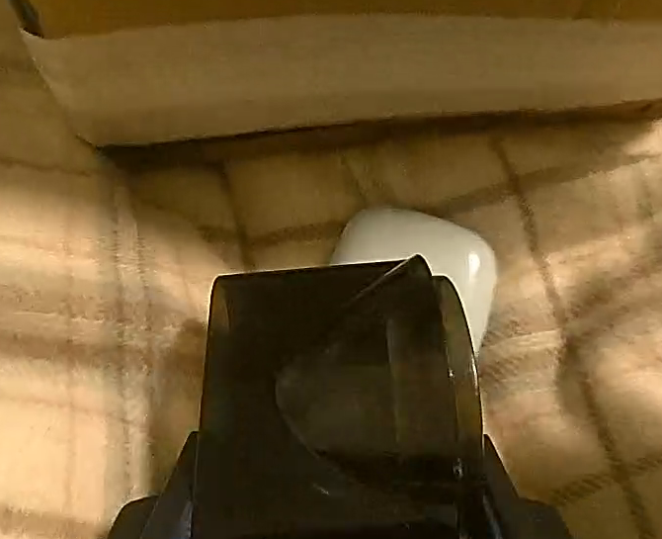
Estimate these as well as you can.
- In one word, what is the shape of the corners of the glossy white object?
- Rounded
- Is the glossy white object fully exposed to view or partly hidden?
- The glossy white object is partly hidden behind the dark gripper.
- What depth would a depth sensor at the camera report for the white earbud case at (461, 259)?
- 18 centimeters
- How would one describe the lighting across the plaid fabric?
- Warm and uneven, with shadows
